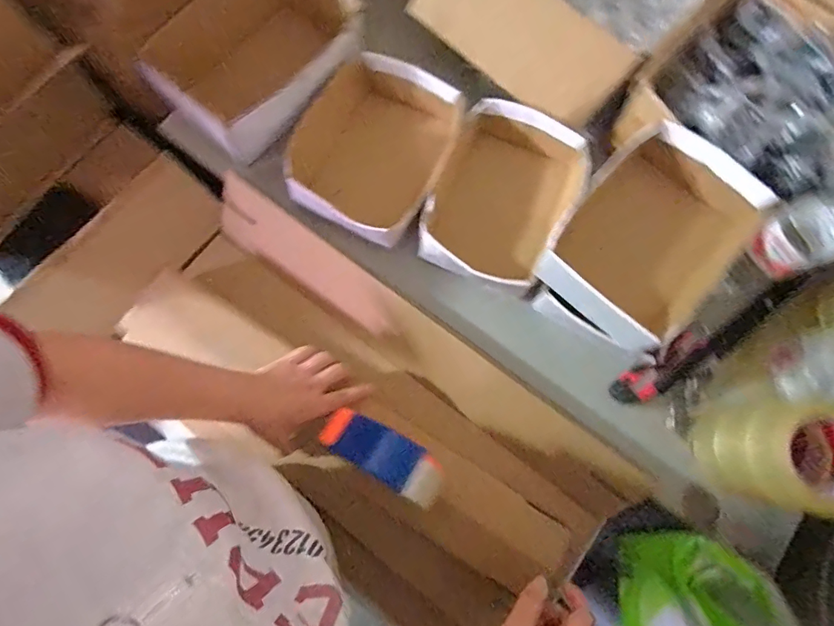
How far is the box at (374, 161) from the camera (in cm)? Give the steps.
Edges: (412, 64), (329, 221)
Real span ≈ 24.8 cm
Span in the image = √((412 − 329)² + (221 − 64)²) = 178 px
Focal length ≈ 450 px
Distance = focal length × real span ÷ span in the image = 450 × 24.8 ÷ 178 = 62.7 cm
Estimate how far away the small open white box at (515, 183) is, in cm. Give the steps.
Edges: (543, 113), (464, 276)
Real span ≈ 24.6 cm
Span in the image = √((543 − 464)² + (276 − 113)²) = 181 px
Distance = focal length × real span ÷ span in the image = 450 × 24.6 ÷ 181 = 61.2 cm
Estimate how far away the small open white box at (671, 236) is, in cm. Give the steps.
Edges: (720, 149), (583, 316)
Real span ≈ 25.1 cm
Span in the image = √((720 − 583)² + (316 − 149)²) = 216 px
Distance = focal length × real span ÷ span in the image = 450 × 25.1 ÷ 216 = 52.3 cm
